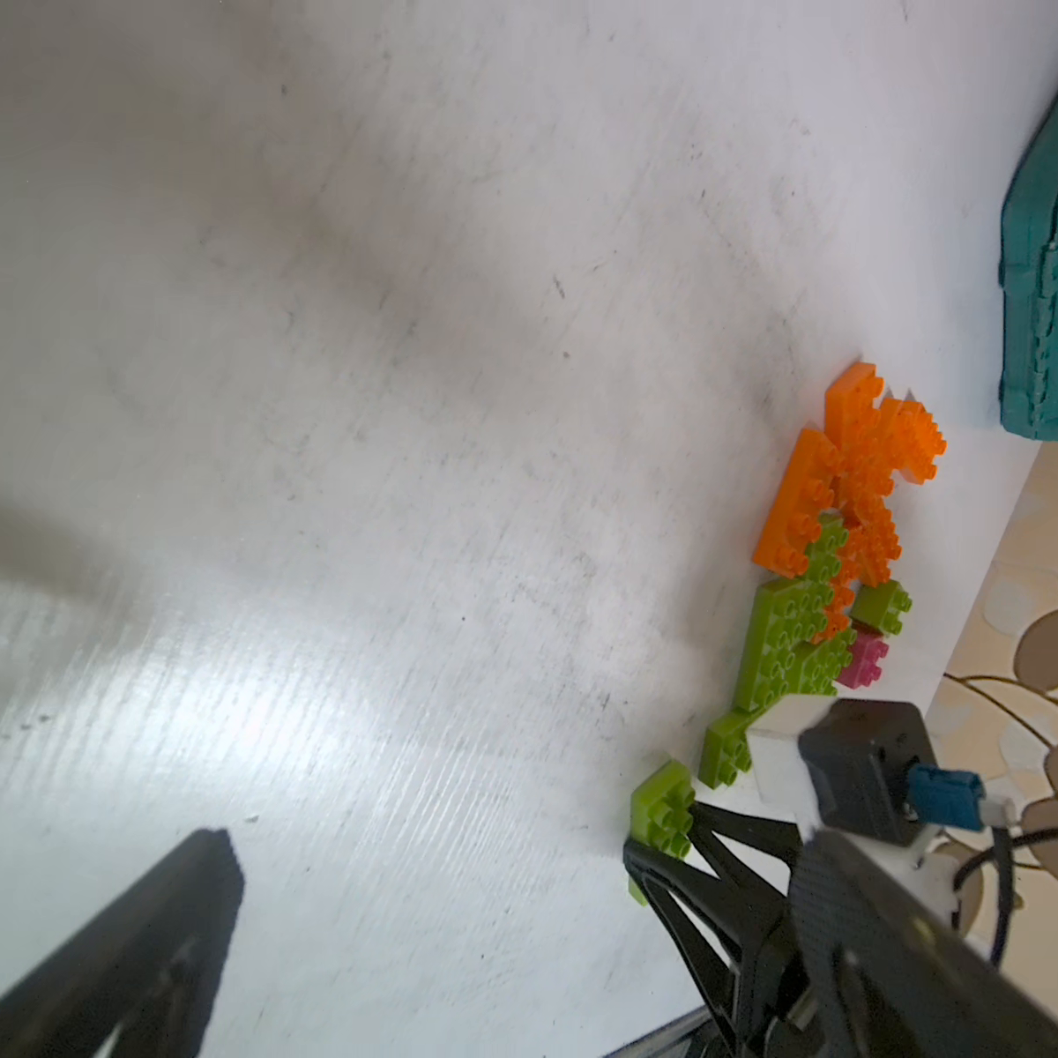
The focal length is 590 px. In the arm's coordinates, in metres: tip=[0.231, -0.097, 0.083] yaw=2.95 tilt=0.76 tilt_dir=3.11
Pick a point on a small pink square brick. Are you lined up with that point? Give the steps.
Small pink square brick: at (862, 663)
Where the gripper would land if it went straight down: (319, 669)
Offset right in the image ≈ 0.336 m
Offset up in the image ≈ -0.131 m
Image right, in the arm's axes = (cos(yaw), sin(yaw)) = (cos(2.95), sin(2.95)) = (-0.982, 0.190)
Image up, in the arm's axes = (-sin(yaw), cos(yaw)) = (-0.190, -0.982)
Move = offset right × image right + offset up × image up = 0.336 × (-0.982, 0.190) + (-0.131) × (-0.190, -0.982) = (-0.305, 0.192) m
New position = tip + move = (0.231, -0.097) + (-0.305, 0.192) = (-0.074, 0.095) m
Distance to move = √((-0.305)² + 0.192²) = 0.360 m
Lined up (within 0.02 m)? 0.360 ≥ 0.02, so no
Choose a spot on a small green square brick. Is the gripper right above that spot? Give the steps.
Small green square brick: at (880, 606)
Where the gripper would land if it went straight down: (319, 669)
Offset right in the image ≈ 0.359 m
Offset up in the image ≈ -0.102 m (as if seen from straight overhead; perspective puts the point's pixel above the landing spot)
Image right, in the arm's axes = (cos(yaw), sin(yaw)) = (cos(2.95), sin(2.95)) = (-0.982, 0.190)
Image up, in the arm's axes = (-sin(yaw), cos(yaw)) = (-0.190, -0.982)
Move = offset right × image right + offset up × image up = 0.359 × (-0.982, 0.190) + (-0.102) × (-0.190, -0.982) = (-0.333, 0.168) m
New position = tip + move = (0.231, -0.097) + (-0.333, 0.168) = (-0.102, 0.071) m
Distance to move = √((-0.333)² + 0.168²) = 0.373 m
Lined up (within 0.02 m)? 0.373 ≥ 0.02, so no
